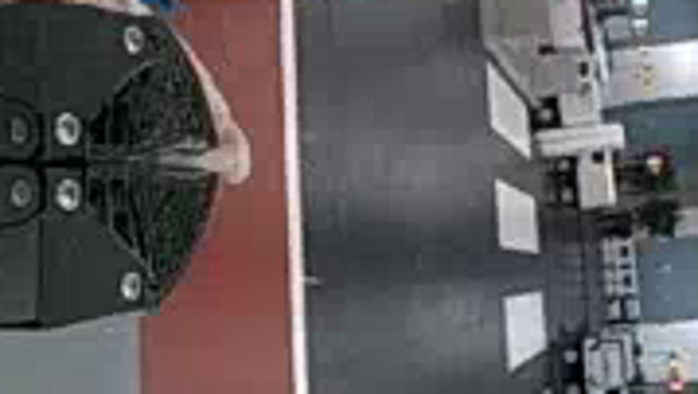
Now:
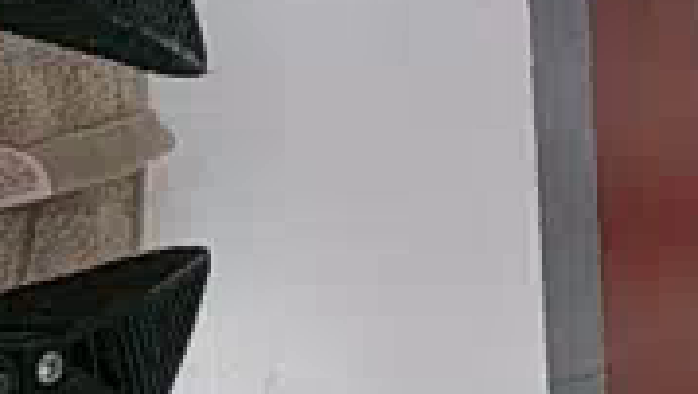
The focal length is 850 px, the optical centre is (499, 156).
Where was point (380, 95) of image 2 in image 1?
out of view
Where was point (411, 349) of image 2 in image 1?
out of view
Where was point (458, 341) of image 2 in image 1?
out of view
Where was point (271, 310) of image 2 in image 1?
out of view
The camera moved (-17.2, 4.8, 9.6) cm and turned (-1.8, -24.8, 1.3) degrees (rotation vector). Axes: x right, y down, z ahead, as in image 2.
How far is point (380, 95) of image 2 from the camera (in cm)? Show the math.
Match in image 1: out of view, so can't triangulate
Depth by eye ≈ 33.4 cm
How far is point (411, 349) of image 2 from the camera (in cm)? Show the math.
Match in image 1: out of view, so can't triangulate
Depth by eye ≈ 33.3 cm
